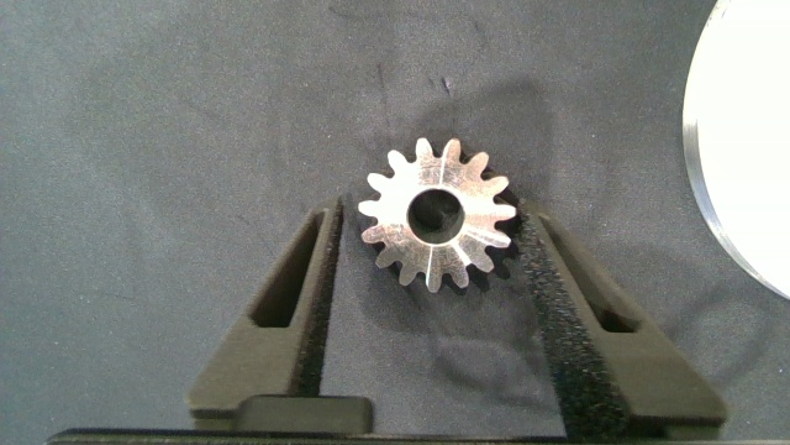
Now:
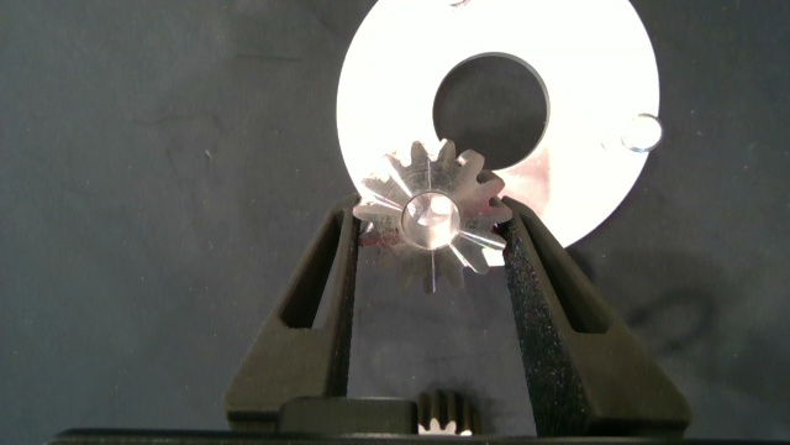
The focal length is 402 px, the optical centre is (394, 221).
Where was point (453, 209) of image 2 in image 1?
moved
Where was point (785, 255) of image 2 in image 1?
out of view
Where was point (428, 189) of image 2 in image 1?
moved
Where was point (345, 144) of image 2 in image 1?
[703, 104]
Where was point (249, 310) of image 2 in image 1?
[452, 337]
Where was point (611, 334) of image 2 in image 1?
on the gripper
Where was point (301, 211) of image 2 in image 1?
[581, 200]
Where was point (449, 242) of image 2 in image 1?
moved
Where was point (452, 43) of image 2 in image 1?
out of view
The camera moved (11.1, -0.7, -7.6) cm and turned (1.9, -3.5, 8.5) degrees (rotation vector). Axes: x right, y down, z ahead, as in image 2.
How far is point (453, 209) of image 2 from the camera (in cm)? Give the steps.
Match in image 1: it moved, so can't triangulate
Depth by eye ≈ 10.6 cm
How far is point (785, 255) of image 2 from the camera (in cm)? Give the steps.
Match in image 1: out of view, so can't triangulate
Depth by eye ≈ 17.7 cm
